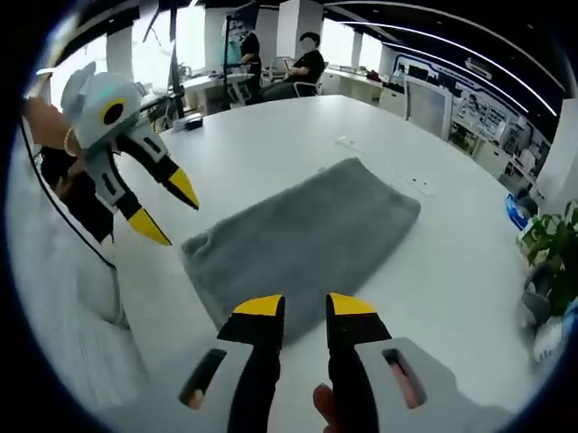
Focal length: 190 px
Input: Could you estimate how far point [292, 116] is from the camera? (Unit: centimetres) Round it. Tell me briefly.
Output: Approximately 61 centimetres.
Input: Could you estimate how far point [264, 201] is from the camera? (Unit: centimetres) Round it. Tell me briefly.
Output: Approximately 29 centimetres.
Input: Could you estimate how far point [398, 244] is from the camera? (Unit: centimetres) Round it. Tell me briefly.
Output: Approximately 26 centimetres.
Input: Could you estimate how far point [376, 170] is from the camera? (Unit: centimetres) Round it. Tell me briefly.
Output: Approximately 39 centimetres.
